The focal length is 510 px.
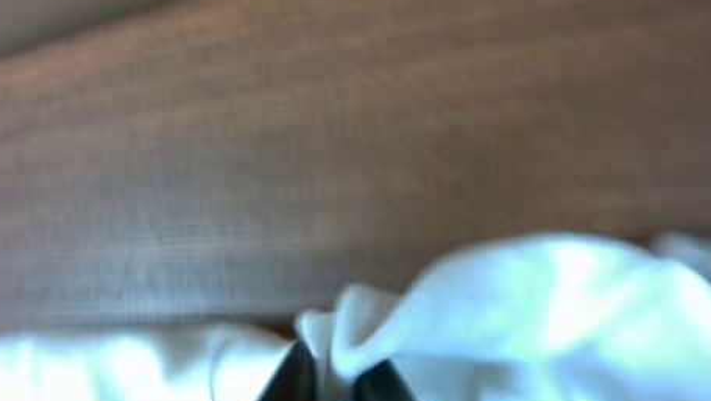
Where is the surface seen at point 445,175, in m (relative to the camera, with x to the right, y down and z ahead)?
(0.025, -0.007, 0.142)

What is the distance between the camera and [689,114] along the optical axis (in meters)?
0.127

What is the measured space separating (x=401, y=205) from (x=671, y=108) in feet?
0.241

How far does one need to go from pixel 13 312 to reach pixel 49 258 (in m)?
0.024

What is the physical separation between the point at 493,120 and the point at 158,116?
112mm

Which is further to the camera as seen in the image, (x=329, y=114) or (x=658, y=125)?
(x=329, y=114)

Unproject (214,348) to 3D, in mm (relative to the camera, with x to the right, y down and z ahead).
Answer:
(-42, 44, 153)

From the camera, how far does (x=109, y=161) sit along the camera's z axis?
0.581 ft

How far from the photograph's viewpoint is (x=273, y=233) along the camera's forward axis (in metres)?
0.155

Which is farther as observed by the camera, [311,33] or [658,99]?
[311,33]

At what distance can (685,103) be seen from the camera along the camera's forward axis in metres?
0.128

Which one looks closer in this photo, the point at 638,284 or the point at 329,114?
the point at 638,284

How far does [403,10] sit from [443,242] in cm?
7.2

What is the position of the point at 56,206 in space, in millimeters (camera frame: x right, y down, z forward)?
(-109, 2, 181)

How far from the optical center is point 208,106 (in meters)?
0.168

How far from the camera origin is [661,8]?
0.435 feet

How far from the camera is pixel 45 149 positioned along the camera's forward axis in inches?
7.35

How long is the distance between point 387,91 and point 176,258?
8.5 cm

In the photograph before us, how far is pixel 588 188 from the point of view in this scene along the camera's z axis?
13.2 cm

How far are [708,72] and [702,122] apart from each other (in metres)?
0.013

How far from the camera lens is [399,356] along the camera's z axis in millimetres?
134
